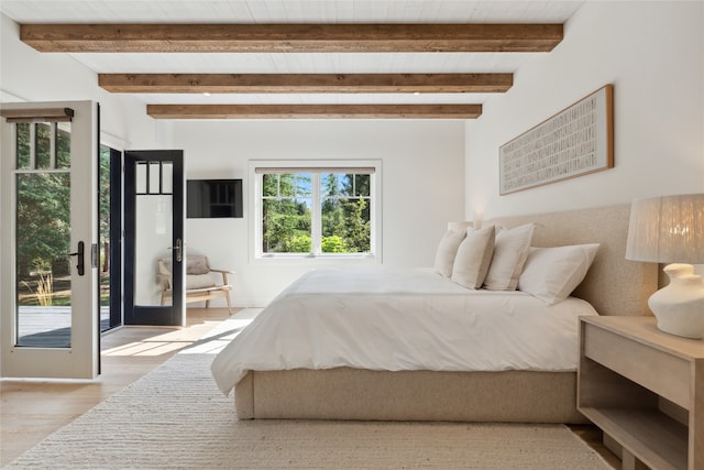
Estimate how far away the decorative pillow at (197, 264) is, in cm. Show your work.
Edges: (186, 267), (210, 267)
Real size ~ 32.0 cm
Apparent size = 210 - 186 = 24 px
Focal length ~ 380 px
Depth = focal length * real size / apparent size = 380 * 32.0 / 24 = 506.7 cm
